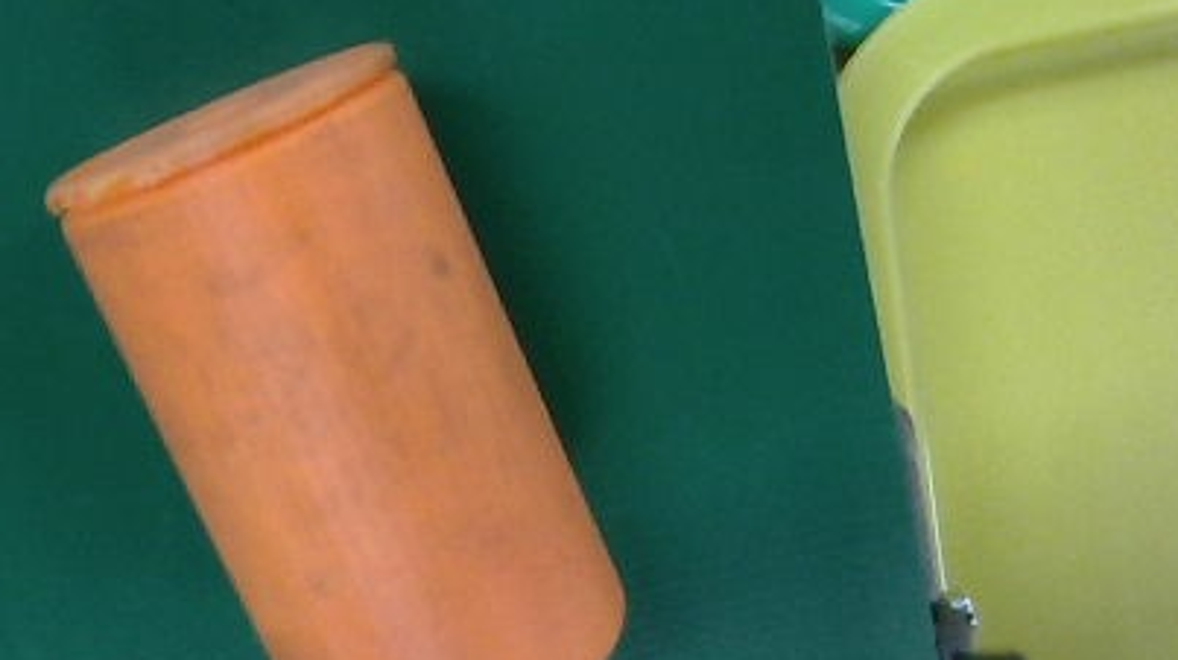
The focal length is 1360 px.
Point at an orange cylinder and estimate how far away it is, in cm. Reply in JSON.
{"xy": [276, 249], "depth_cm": 14.7}
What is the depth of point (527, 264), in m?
0.190
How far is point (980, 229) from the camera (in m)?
0.266
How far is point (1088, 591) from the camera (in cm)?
28.3
